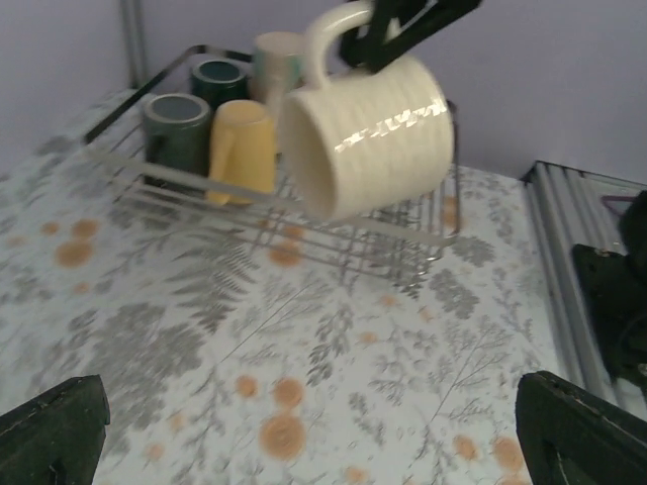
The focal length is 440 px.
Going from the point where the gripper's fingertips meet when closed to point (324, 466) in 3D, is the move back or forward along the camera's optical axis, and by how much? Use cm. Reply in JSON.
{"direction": "forward", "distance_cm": 26.8}

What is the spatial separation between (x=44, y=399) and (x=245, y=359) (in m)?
0.356

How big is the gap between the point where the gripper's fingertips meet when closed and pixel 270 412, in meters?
0.318

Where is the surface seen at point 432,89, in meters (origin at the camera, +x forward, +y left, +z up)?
(0.269, -0.066, 0.093)

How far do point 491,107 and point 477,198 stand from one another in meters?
0.169

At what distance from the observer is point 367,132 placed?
0.258 metres

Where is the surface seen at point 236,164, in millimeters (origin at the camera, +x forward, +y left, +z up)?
(500, 102, 90)

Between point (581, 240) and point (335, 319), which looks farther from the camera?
point (581, 240)

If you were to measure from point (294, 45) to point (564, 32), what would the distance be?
15.49 inches

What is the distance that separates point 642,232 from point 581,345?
135 millimetres

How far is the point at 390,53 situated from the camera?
264mm

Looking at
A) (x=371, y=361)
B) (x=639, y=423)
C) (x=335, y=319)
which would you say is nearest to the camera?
(x=639, y=423)

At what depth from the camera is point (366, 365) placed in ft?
1.438

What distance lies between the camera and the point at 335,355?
1.443 ft

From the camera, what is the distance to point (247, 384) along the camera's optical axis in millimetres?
402

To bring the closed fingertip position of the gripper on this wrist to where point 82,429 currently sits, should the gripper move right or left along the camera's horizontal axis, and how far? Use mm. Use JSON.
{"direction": "left", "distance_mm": 45}

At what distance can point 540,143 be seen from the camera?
75.3 centimetres

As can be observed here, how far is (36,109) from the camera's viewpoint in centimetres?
57.7

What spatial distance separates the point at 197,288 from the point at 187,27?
19.29 inches

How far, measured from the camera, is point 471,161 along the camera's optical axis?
0.796 metres

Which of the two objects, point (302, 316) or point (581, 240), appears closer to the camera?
point (302, 316)

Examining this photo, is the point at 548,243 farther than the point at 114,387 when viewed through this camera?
Yes

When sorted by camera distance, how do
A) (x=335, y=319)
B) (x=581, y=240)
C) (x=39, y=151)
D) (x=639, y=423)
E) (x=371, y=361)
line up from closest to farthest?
(x=639, y=423), (x=371, y=361), (x=335, y=319), (x=39, y=151), (x=581, y=240)

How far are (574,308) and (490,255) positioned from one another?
0.114 meters

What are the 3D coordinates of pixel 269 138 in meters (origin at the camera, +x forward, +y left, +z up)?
(0.507, 0.064, 0.120)

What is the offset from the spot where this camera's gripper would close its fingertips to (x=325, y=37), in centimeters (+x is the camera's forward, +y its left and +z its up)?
(15.4, -0.4, 15.1)

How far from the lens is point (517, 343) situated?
0.490m
